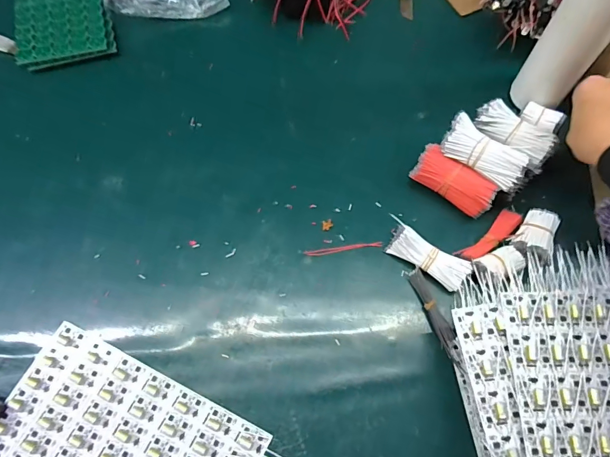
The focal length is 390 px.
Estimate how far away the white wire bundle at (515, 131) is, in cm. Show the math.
Opposite edges: (482, 106), (548, 157)
True size ~ 9.5 cm
Size in pixels = sqrt((548 - 482)**2 + (157 - 106)**2) = 83 px
Distance from the camera = focal length * true size / size in pixels = 390 * 9.5 / 83 = 44.6 cm
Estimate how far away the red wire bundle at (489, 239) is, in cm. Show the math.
Opposite edges: (465, 259), (517, 212)
True size ~ 8.0 cm
Size in pixels = sqrt((517 - 465)**2 + (259 - 212)**2) = 70 px
Distance from the camera = focal length * true size / size in pixels = 390 * 8.0 / 70 = 44.6 cm
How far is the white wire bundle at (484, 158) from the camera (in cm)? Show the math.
Opposite edges: (448, 129), (524, 180)
True size ~ 9.8 cm
Size in pixels = sqrt((524 - 448)**2 + (180 - 129)**2) = 92 px
Distance from the camera = focal length * true size / size in pixels = 390 * 9.8 / 92 = 41.5 cm
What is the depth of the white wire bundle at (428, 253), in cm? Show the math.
Opposite edges: (392, 238), (464, 280)
True size ~ 9.1 cm
Size in pixels = sqrt((464 - 392)**2 + (280 - 238)**2) = 83 px
Distance from the camera = focal length * true size / size in pixels = 390 * 9.1 / 83 = 42.8 cm
